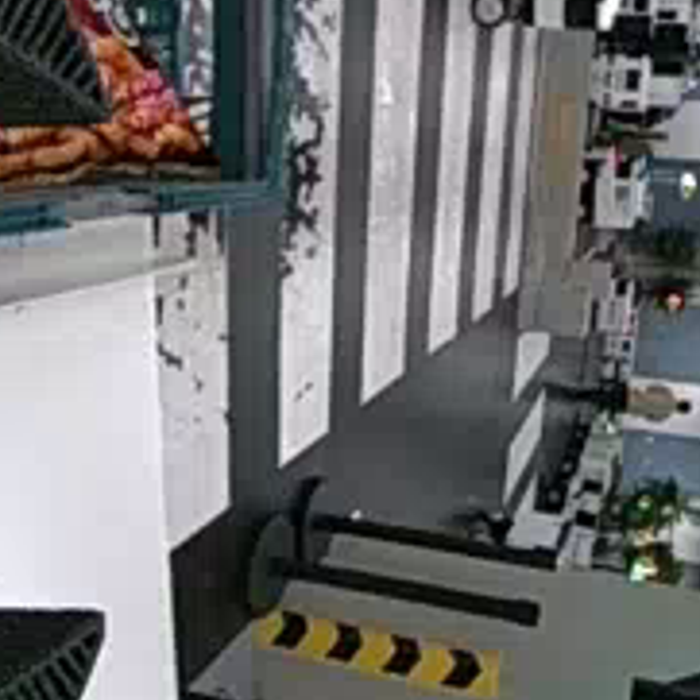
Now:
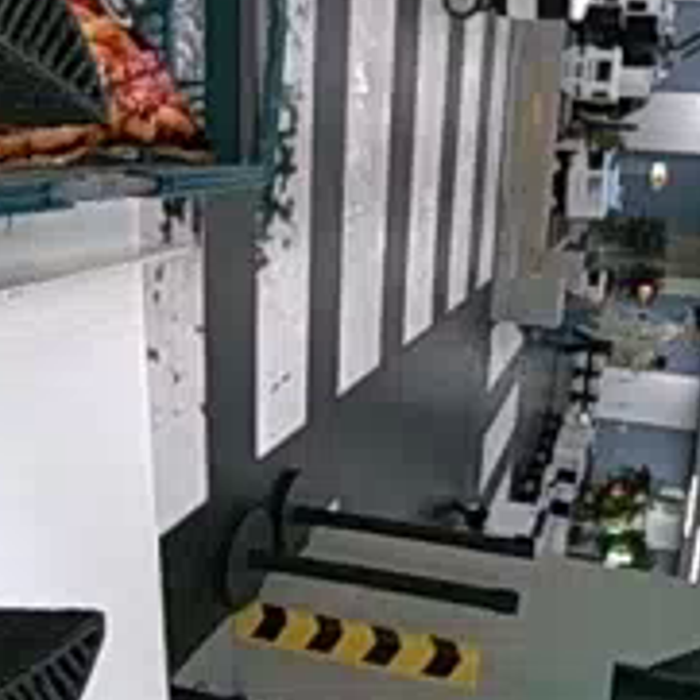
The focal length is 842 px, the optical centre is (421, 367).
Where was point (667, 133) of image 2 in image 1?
[697, 142]
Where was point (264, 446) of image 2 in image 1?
[287, 454]
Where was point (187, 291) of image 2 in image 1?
[210, 300]
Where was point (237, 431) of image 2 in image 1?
[260, 438]
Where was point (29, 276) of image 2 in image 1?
[38, 289]
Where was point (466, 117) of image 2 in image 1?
[492, 127]
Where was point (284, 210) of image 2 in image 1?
[309, 219]
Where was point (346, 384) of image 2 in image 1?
[369, 393]
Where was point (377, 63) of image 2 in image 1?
[403, 74]
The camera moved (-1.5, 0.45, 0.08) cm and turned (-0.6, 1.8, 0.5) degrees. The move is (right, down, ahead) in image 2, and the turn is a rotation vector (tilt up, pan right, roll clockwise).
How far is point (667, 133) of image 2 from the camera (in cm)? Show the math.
Match in image 1: (697, 142)
Lens distortion: small
Corrected for the turn = (697, 142) rotated by (0.6, -1.8, -0.5) degrees = (667, 132)
Parallax in y = 132 - 133 = -1 px, too small to triangulate
Depth by eye ~ 1439.3 cm
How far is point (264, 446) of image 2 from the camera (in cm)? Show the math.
Match in image 1: (287, 454)
Lens distortion: small
Corrected for the turn = (287, 454) rotated by (0.6, -1.8, -0.5) degrees = (261, 447)
Parallax in x = 261 - 264 = -3 px, too small to triangulate
Depth by eye ~ 276.5 cm
